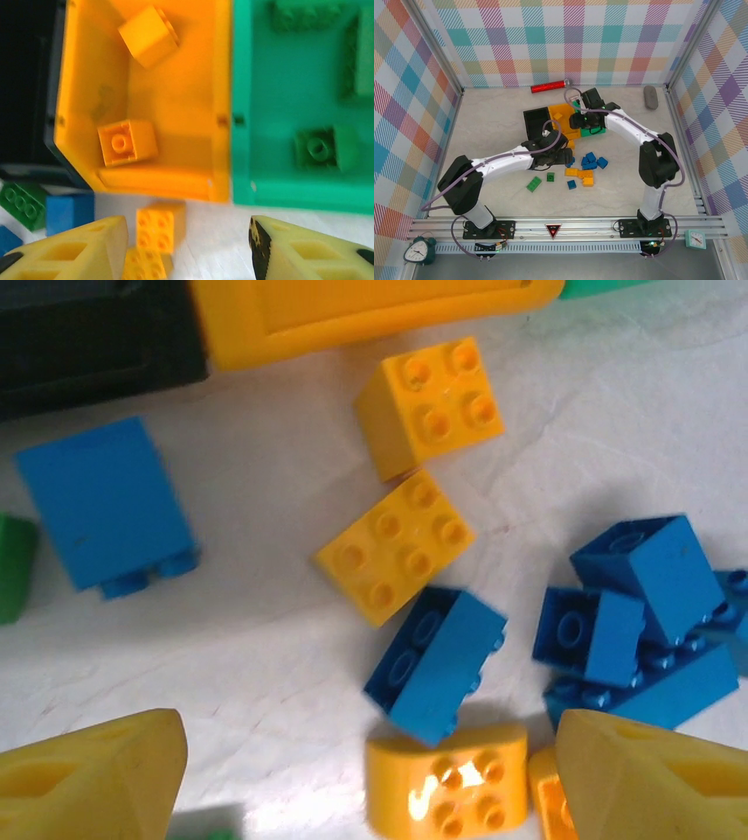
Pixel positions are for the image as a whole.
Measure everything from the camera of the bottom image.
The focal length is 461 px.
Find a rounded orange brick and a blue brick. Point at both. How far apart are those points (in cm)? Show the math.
Rounded orange brick: at (445, 782), depth ≈ 15.6 cm
Blue brick: at (435, 663), depth ≈ 14.3 cm
Difference in the image plane ≈ 4.4 cm
Depth difference = 15.6 - 14.3 = 1.3 cm
Distance = √(difference in the image plane² + depth difference²) = √(4.4² + 1.3²) = 4.6 cm
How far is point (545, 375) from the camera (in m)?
0.191
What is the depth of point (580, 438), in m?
0.195
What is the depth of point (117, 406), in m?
0.149
